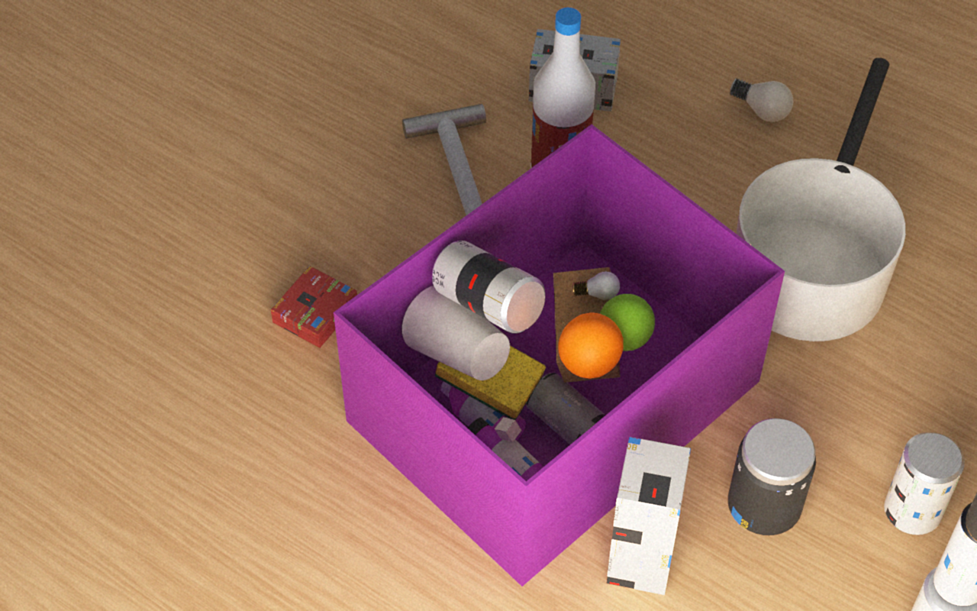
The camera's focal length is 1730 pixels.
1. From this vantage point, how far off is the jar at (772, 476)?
~1.87 m
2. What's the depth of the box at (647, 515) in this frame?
~1.79 m
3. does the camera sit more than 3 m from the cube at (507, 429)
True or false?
false
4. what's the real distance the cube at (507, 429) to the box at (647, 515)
~0.22 m
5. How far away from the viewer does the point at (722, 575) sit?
~1.94 m
